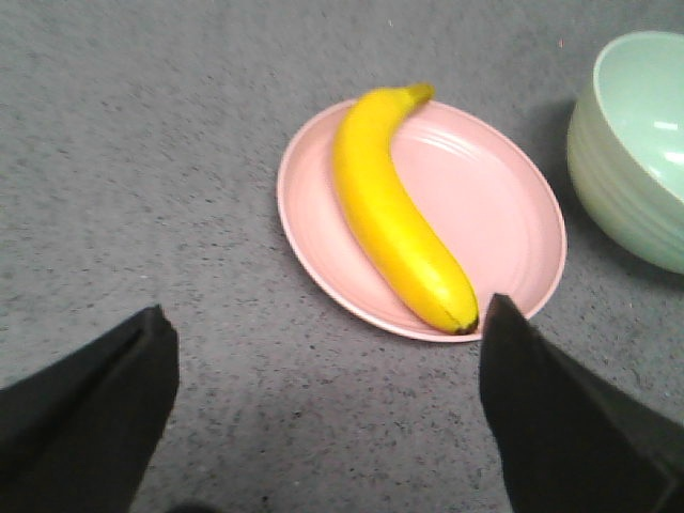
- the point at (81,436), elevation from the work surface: 199 mm
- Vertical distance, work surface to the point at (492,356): 188 mm
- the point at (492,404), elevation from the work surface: 184 mm
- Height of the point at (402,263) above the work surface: 35 mm
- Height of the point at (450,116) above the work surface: 21 mm
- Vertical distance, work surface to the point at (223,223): 0 mm
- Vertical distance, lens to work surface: 286 mm
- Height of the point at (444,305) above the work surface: 36 mm
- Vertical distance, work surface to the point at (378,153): 43 mm
